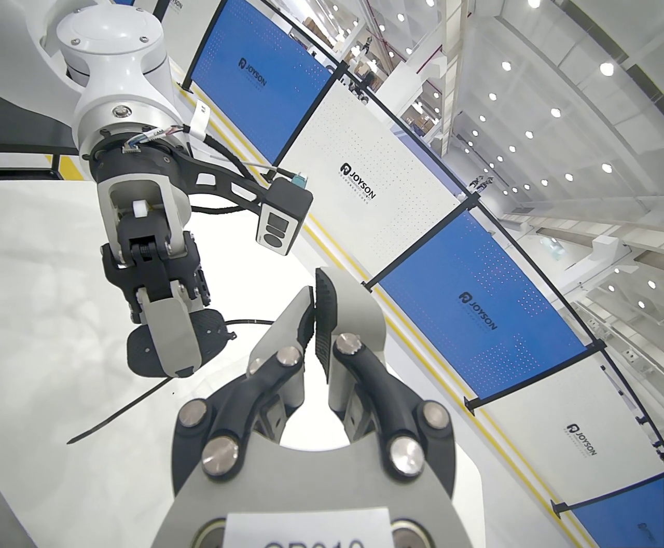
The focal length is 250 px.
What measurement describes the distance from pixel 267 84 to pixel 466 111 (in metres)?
4.33

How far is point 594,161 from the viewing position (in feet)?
9.56

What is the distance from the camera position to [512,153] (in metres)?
4.22

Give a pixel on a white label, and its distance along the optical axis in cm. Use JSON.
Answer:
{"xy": [306, 529], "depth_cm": 4.4}

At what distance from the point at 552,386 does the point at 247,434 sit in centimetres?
210.4

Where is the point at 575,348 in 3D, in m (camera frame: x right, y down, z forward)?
(1.244, 0.445, 1.184)

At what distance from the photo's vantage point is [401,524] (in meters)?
0.05

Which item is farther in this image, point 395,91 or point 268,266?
point 395,91

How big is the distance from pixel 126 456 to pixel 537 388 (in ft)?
6.74

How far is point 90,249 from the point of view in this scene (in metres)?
0.32

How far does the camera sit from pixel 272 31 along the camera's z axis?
127.6cm

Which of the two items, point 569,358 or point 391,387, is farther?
point 569,358

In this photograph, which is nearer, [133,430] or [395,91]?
[133,430]

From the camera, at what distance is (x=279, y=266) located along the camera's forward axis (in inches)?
23.25

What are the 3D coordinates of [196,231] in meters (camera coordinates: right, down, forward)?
(-0.240, -0.052, 0.473)

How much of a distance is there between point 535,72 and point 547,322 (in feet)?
10.03

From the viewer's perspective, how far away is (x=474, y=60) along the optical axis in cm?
323.1

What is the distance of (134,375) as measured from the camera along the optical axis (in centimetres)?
27.0
